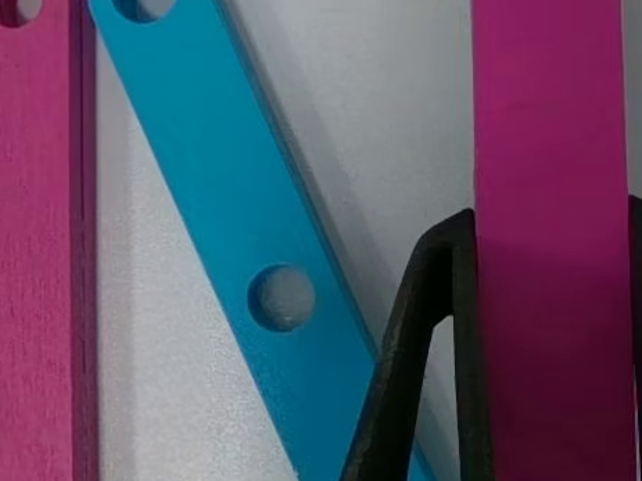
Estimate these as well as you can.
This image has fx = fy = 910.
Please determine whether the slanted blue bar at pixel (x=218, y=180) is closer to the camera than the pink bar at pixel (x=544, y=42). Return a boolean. False
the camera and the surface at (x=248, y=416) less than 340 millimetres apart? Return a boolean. True
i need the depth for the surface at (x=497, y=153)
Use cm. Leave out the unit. 11.7
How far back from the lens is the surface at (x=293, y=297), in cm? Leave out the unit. 14.1
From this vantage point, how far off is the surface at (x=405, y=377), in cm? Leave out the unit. 10.4
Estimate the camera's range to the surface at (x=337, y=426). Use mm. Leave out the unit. 134
